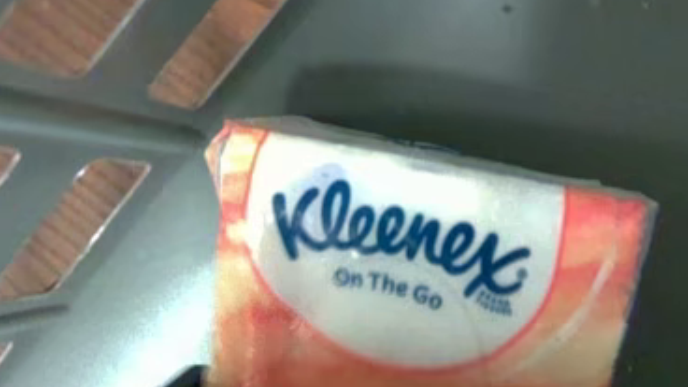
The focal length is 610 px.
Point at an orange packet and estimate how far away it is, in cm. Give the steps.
Position in the image: (429, 272)
Endpoints: (216, 316), (621, 337)
Apparent size = √((621 - 216)² + (337 - 316)²) = 406 px
Real size ≈ 4.7 cm
Depth = focal length · real size / apparent size = 610 · 4.7 / 406 = 7.1 cm
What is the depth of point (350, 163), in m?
0.069
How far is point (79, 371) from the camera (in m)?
0.113
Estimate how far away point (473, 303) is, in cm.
6.8
